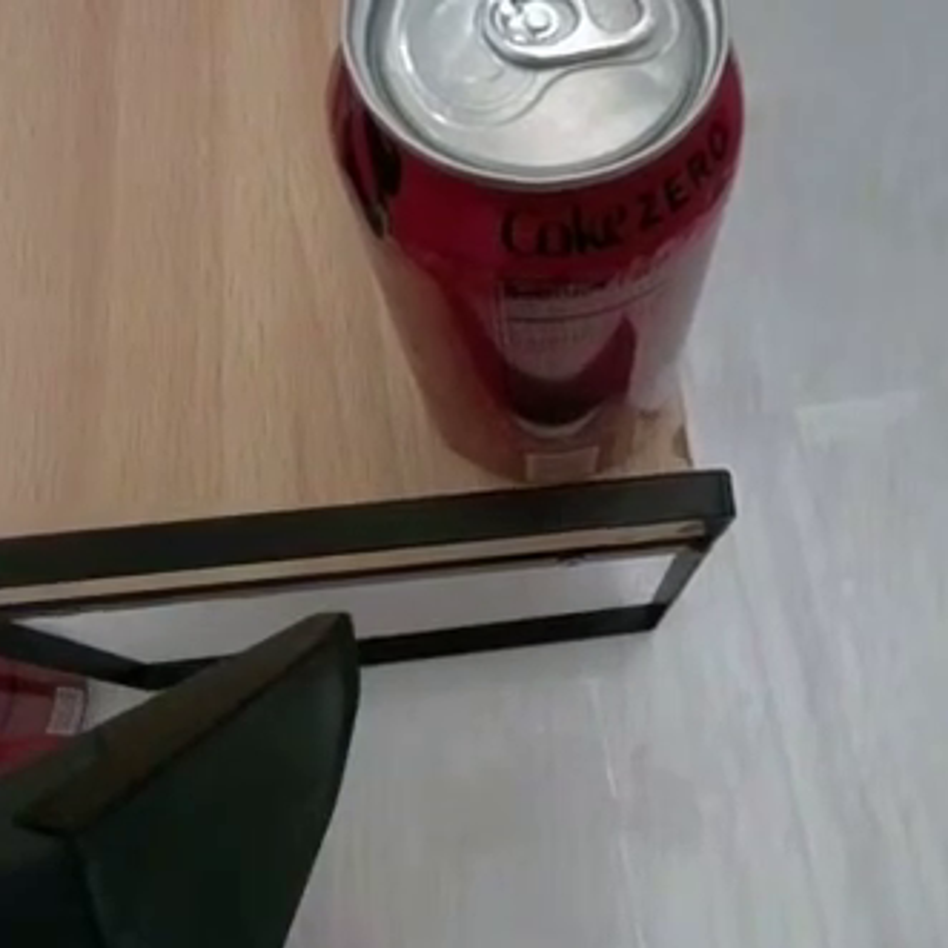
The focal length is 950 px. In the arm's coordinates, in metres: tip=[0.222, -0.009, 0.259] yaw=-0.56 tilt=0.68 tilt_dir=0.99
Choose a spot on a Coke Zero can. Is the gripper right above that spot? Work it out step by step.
Coke Zero can: pixel (537, 233)
Spot straight below the gripper: (629, 786)
Gap right in the image ≈ -0.020 m
Gap up in the image ≈ 0.063 m
Image right, in the arm's axes = (cos(yaw), sin(yaw)) = (cos(-0.56), sin(-0.56)) = (0.847, -0.531)
Image up, in the arm's axes = (-sin(yaw), cos(yaw)) = (0.531, 0.847)
Move = gap right × image right + gap up × image up = -0.020 × (0.847, -0.531) + 0.063 × (0.531, 0.847) = (0.017, 0.064) m
Target = tip + move = (0.222, -0.009) + (0.017, 0.064) = (0.239, 0.055) m
Length of the move = √(0.017² + 0.064²) = 0.066 m
Lined up (within 0.02 m)? 0.066 ≥ 0.02, so no
